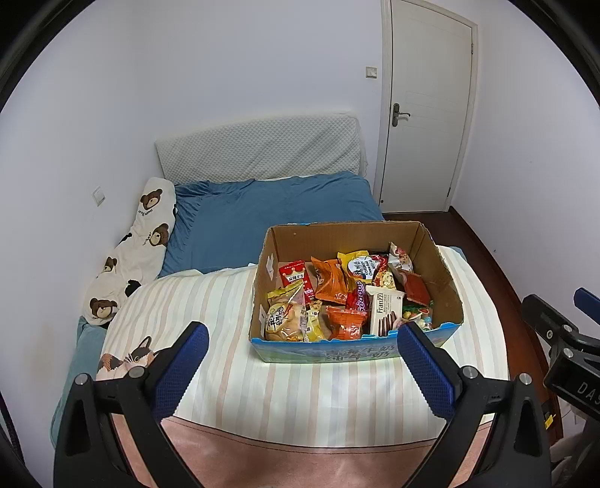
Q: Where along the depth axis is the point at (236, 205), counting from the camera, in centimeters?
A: 118.2
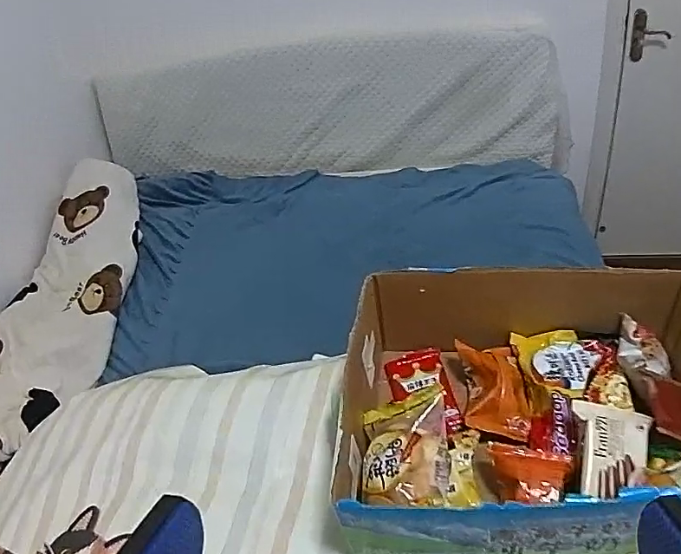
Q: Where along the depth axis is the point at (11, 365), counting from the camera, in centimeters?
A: 97.0
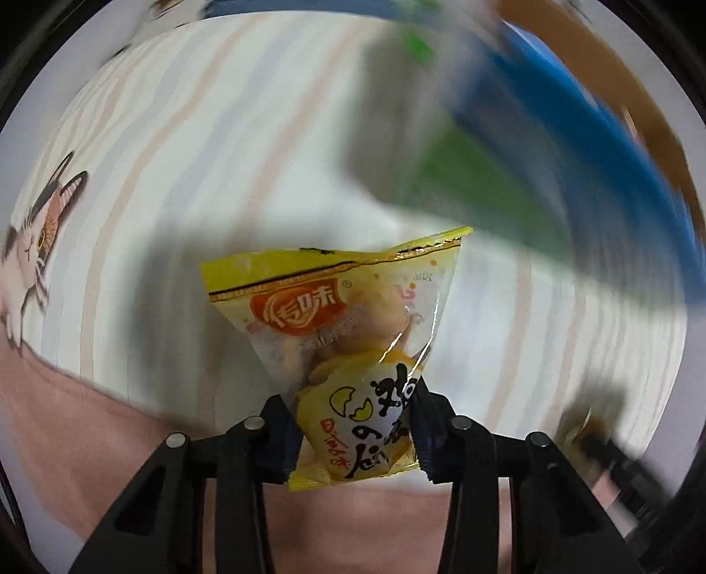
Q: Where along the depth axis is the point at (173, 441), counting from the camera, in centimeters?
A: 6.2
